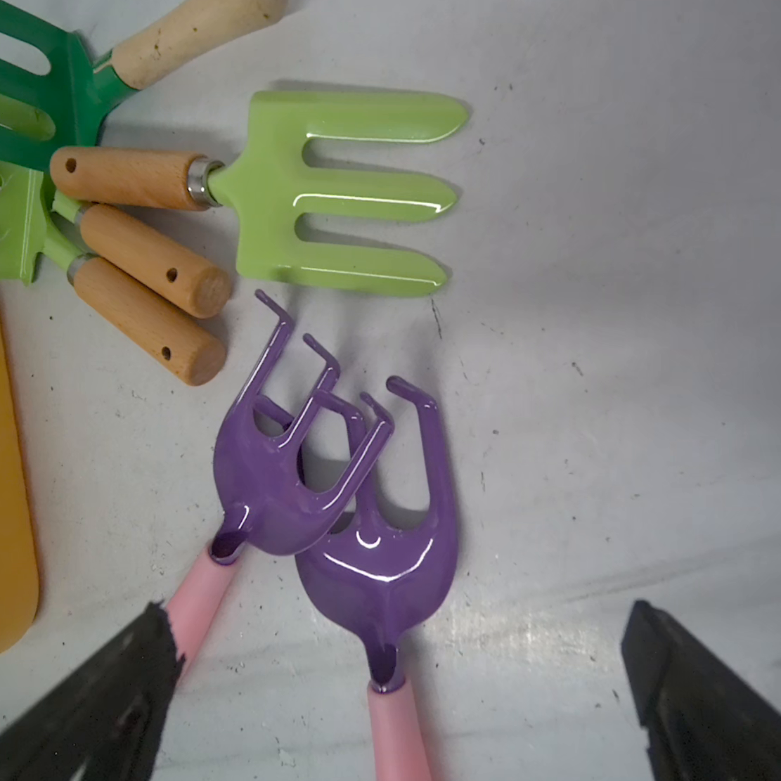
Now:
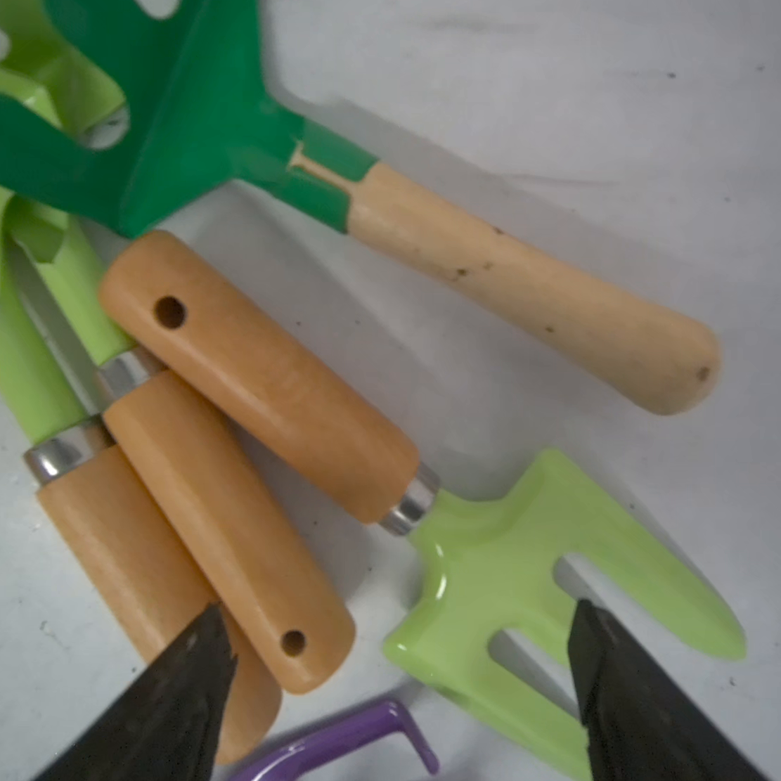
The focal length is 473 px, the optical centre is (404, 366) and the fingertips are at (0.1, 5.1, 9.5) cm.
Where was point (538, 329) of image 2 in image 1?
[198, 38]
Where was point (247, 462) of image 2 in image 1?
[141, 221]
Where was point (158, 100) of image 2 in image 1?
[72, 111]
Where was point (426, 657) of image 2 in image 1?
[258, 259]
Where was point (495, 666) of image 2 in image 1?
[306, 244]
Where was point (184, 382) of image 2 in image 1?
[103, 204]
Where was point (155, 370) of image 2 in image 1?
[90, 206]
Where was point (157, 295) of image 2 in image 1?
[65, 161]
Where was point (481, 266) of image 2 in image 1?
[158, 33]
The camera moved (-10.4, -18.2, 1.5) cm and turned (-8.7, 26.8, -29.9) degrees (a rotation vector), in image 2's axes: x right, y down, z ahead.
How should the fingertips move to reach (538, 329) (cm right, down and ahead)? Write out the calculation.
Match in image 1: (198, 38)
Lens distortion: small
With the camera's turn undone = (198, 38) rotated by (8.7, -26.8, 29.9) degrees = (142, -377)
Shift in y = -377 - 329 = -706 px
Pixels from centre = -377 - 366 = -743 px
Depth = (focal length * move down - pixels from centre * move ahead) / shift = (473 * (-18.2) - (-743) * 1.5) / (-706) = (-8608.6 - (-1114.5)) / (-706) = -7494.1 / (-706) = 10.6 cm
Right of the camera = (x - centre x) * depth / focal length = (538 - 404) * 10.6 / 473 = 3.0 cm
Down from the camera = (y - centre y) * depth / focal length = (329 - 366) * 10.6 / 473 = -0.8 cm
From the fingertips = (right, down, depth) - fingertips = (3.0, -0.8, 10.6) - (0.1, 5.1, 9.5) = (2.9, -5.9, 1.1) cm
If I closed now, would that point be between the fingertips? no
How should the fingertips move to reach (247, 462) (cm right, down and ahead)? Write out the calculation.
Match in image 1: (141, 221)
Lens distortion: small
With the camera's turn undone = (141, 221) rotated by (8.7, -26.8, 29.9) degrees = (-100, -221)
Shift in y = -221 - 462 = -683 px
Pixels from centre = -221 - 366 = -587 px
Depth = (focal length * move down - pixels from centre * move ahead) / shift = (473 * (-18.2) - (-587) * 1.5) / (-683) = (-8608.6 - (-880.5)) / (-683) = -7728.1 / (-683) = 11.3 cm
Right of the camera = (x - centre x) * depth / focal length = (247 - 404) * 11.3 / 473 = -3.8 cm
Down from the camera = (y - centre y) * depth / focal length = (462 - 366) * 11.3 / 473 = 2.3 cm
From the fingertips = (right, down, depth) - fingertips = (-3.8, 2.3, 11.3) - (0.1, 5.1, 9.5) = (-3.9, -2.8, 1.8) cm
If I closed now, would that point be between the fingertips? no
